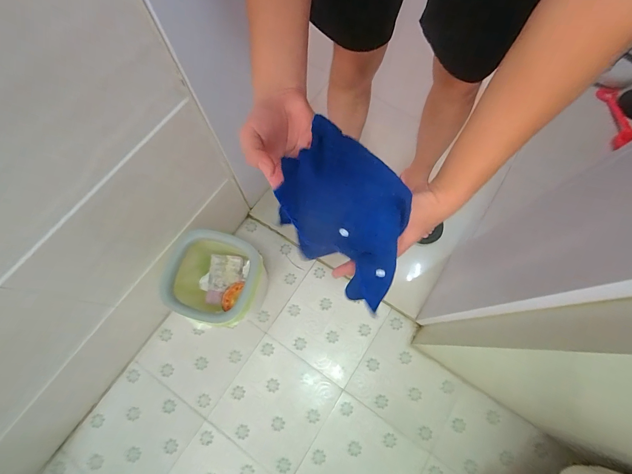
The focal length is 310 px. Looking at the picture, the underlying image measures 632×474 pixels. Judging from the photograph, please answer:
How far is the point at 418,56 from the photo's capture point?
1.07 m

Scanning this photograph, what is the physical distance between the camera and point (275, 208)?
108.6 centimetres

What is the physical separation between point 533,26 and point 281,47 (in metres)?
0.26

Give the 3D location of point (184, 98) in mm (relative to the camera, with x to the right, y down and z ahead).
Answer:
(-246, -259, 572)

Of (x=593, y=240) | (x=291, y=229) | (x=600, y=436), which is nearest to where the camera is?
(x=593, y=240)

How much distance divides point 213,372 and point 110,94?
79.4 centimetres

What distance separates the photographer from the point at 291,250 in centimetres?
106.3

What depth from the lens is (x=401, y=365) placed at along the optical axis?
3.111 ft

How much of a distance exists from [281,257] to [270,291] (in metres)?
0.12

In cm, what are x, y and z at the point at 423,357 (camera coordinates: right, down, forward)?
(33.6, 37.7, 95.4)

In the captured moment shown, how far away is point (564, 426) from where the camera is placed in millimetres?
782

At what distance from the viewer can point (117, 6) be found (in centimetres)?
43.1

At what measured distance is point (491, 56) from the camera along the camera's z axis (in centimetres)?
58.2

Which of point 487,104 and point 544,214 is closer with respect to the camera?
point 487,104

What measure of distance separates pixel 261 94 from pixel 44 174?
35.3cm

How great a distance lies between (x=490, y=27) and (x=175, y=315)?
43.22 inches

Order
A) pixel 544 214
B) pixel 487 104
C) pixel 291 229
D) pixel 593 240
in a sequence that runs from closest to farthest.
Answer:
pixel 487 104
pixel 593 240
pixel 544 214
pixel 291 229

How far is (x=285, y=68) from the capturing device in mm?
355

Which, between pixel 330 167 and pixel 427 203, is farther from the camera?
pixel 427 203

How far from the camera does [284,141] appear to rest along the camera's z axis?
36.4 cm

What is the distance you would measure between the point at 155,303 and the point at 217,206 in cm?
32.8

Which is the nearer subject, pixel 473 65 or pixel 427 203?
pixel 427 203

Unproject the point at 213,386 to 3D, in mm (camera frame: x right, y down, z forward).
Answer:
(-314, 454, 929)
